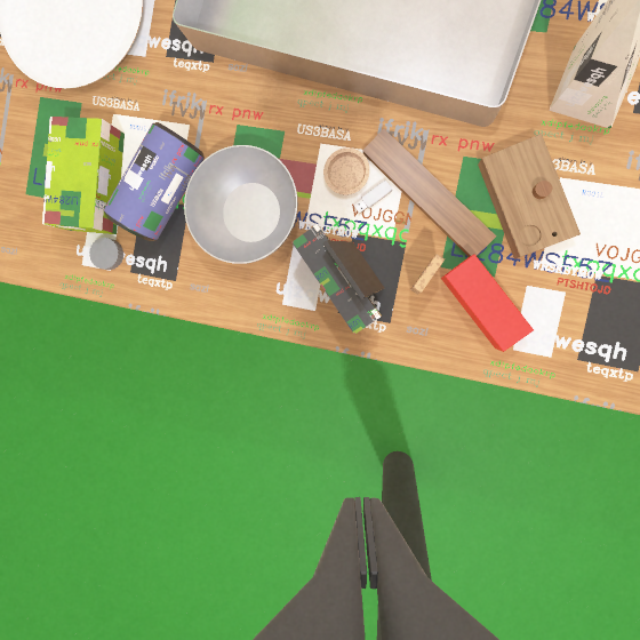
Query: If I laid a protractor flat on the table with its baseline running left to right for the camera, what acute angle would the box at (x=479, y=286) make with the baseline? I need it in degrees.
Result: 53
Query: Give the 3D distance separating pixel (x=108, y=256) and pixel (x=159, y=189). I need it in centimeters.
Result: 12.5
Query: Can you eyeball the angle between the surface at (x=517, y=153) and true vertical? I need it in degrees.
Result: 90
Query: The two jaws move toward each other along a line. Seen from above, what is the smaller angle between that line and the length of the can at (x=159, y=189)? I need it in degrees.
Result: 58
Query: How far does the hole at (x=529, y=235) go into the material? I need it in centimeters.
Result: 0.3
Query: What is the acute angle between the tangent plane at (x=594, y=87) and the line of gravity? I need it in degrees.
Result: 0
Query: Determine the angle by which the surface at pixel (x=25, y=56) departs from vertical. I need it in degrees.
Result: 64
